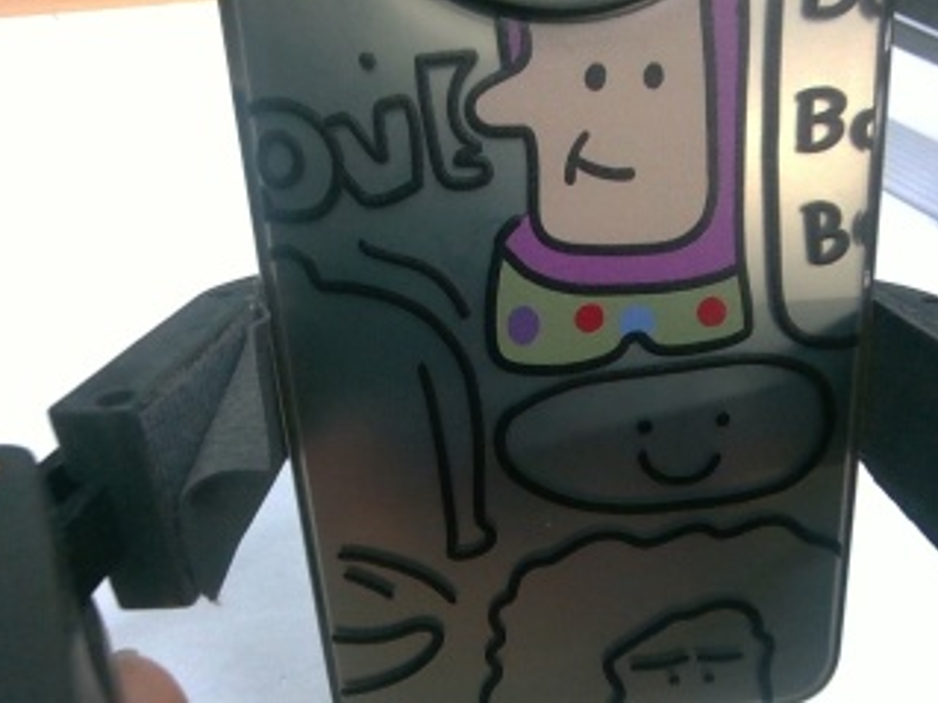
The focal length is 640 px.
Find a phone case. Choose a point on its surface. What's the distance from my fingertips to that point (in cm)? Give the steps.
Where the fingertips would meet: pixel (566, 322), depth ≈ 10.8 cm
Phone case: pixel (566, 177), depth ≈ 7.1 cm
Ahead = object depth - fingertip depth = 7.1 - 10.8 = -3.7 cm
Right of the fingertips ≈ -0.2 cm
Down from the fingertips ≈ -1.4 cm
Straight-line distance = √(ahead² + right² + down²) = √((-3.7)² + (-0.2)² + (-1.4)²) = 4.0 cm
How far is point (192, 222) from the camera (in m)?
0.219
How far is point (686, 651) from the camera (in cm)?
8.8
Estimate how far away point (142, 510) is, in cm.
6.5
